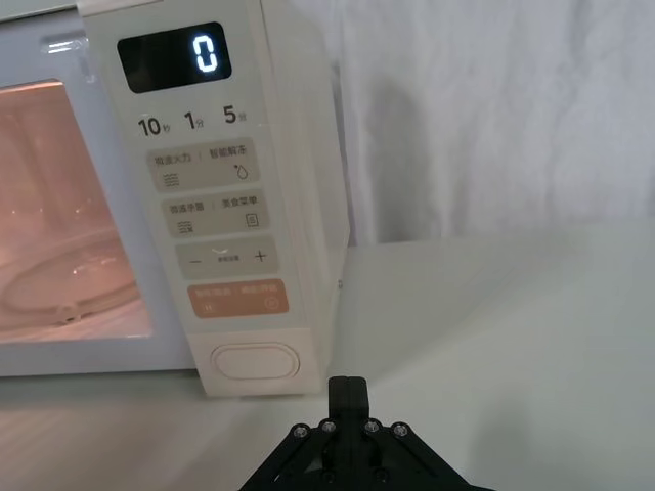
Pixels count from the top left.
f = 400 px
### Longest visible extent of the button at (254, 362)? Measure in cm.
6 cm

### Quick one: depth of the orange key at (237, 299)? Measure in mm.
234 mm

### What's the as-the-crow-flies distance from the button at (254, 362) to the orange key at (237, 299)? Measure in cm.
5 cm

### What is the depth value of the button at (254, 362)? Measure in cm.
25 cm

